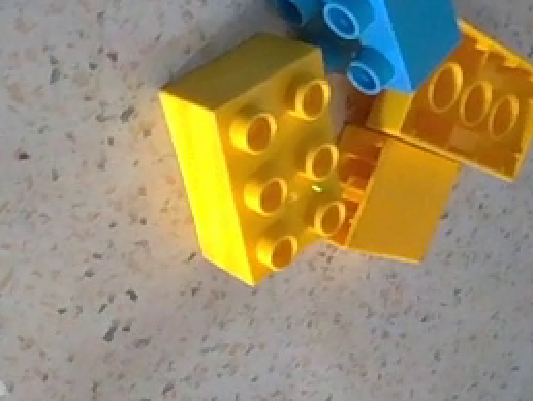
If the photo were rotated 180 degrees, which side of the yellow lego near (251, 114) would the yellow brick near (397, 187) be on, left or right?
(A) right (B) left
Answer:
(B) left
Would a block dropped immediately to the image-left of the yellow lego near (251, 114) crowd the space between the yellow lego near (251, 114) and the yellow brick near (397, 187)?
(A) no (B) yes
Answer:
(A) no
